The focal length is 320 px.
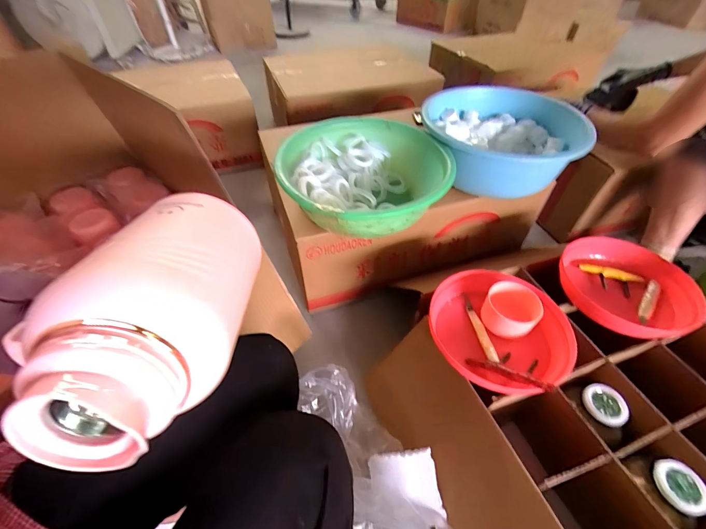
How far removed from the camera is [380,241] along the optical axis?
0.740 meters

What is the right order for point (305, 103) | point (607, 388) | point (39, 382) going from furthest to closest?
point (305, 103) → point (607, 388) → point (39, 382)

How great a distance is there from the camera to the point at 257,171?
4.124 feet

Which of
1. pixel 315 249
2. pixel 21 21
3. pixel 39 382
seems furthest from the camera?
pixel 21 21

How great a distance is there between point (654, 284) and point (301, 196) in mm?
730

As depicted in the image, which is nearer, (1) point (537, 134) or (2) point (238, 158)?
(1) point (537, 134)

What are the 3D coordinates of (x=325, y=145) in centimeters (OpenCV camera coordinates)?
(-6.4, -27.6, 74.6)

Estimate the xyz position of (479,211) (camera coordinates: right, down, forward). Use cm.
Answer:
(31.3, -13.0, 79.9)

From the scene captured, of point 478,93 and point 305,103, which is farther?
point 305,103

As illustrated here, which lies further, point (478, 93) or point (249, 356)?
point (478, 93)

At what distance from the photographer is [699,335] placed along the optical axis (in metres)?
0.607

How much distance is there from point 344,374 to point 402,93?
117.8 centimetres

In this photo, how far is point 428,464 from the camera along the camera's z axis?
537 mm

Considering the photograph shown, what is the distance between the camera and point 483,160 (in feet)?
2.182

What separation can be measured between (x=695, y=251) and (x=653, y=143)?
568 millimetres

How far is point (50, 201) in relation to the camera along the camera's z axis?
72.1 centimetres

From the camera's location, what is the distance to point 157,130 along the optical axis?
796mm

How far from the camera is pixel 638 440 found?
0.485 metres

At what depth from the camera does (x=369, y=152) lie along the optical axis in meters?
0.771

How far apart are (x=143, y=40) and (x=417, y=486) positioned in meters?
2.879

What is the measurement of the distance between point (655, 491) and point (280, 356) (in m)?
0.570

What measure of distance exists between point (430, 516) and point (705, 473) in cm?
39.6

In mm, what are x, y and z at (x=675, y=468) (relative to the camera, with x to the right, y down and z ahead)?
(452, 286, 452)
